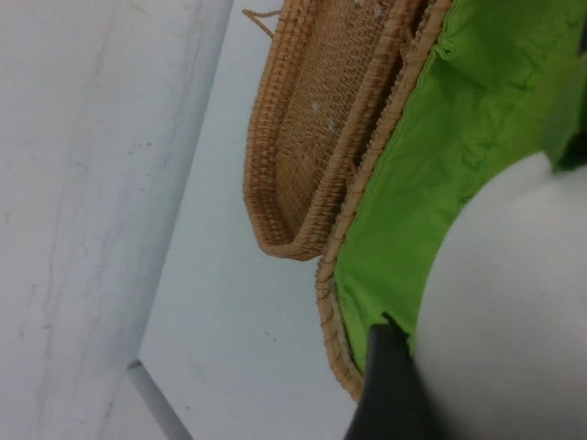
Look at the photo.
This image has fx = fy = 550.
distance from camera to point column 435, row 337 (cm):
9.0
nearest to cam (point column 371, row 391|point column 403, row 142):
point column 371, row 391
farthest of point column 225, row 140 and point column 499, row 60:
point column 225, row 140
